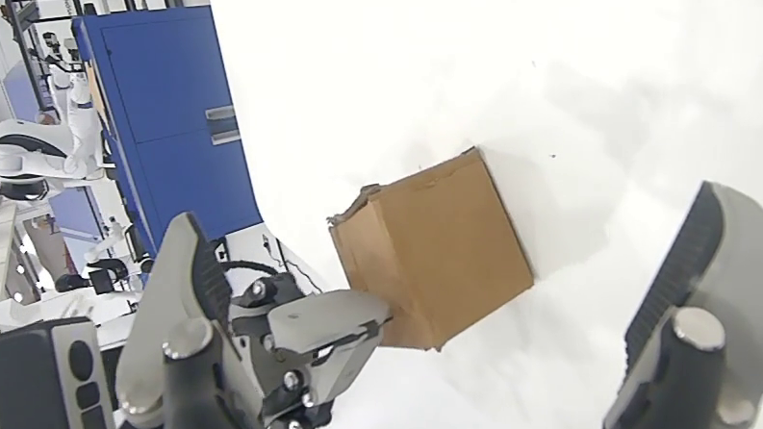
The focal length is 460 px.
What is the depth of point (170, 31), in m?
1.13
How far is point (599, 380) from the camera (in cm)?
26.0
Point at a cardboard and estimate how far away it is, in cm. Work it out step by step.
Position in the image: (432, 243)
Edge pixels: (399, 181), (463, 329)
Size in the image = sqrt((463 - 399)**2 + (329 - 181)**2) = 161 px
Real size ~ 8.7 cm
Depth = focal length * real size / size in the image = 460 * 8.7 / 161 = 24.9 cm
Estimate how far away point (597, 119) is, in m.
0.21
